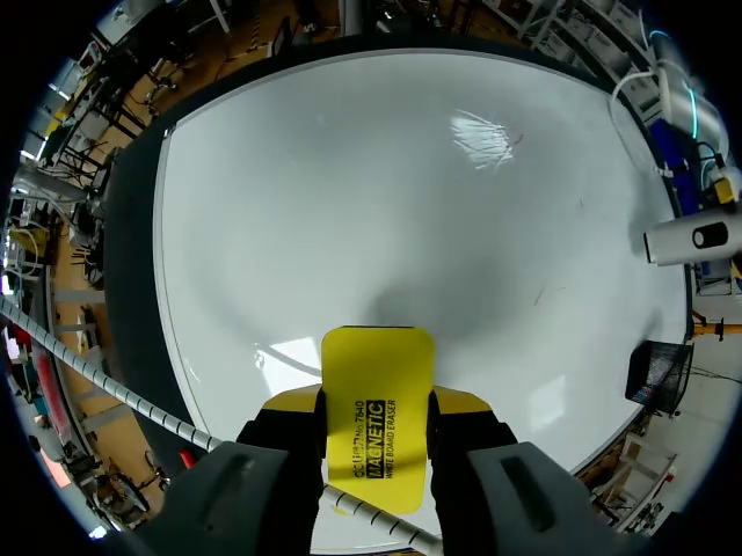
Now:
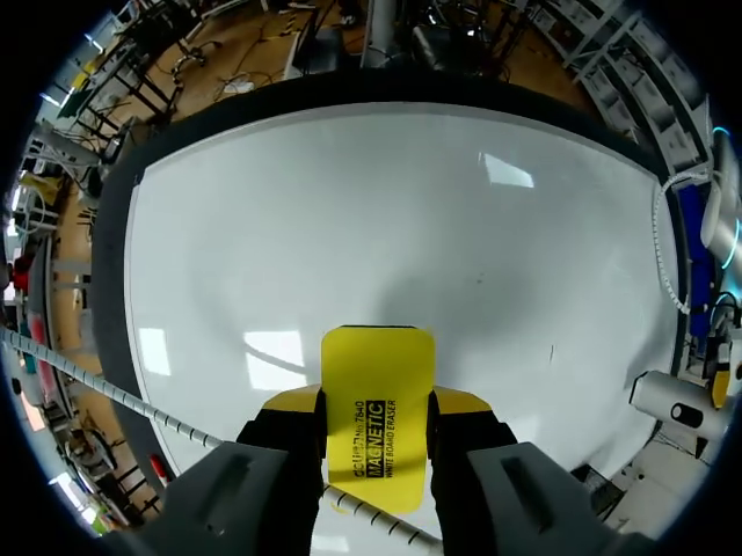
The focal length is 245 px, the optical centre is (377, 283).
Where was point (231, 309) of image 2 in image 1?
[301, 188]
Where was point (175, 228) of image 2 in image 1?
[225, 147]
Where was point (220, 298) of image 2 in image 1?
[287, 182]
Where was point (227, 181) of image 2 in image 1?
[282, 102]
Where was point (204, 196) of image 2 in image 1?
[258, 116]
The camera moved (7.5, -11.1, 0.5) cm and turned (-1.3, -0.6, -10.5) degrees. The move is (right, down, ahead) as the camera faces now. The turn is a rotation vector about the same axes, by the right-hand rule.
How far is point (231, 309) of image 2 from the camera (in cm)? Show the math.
In image 1: (301, 188)
Lens distortion: too large to triangulate
Estimated depth ~ 17.3 cm
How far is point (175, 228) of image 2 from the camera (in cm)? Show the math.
In image 1: (225, 147)
Lens distortion: too large to triangulate
Estimated depth ~ 17.4 cm
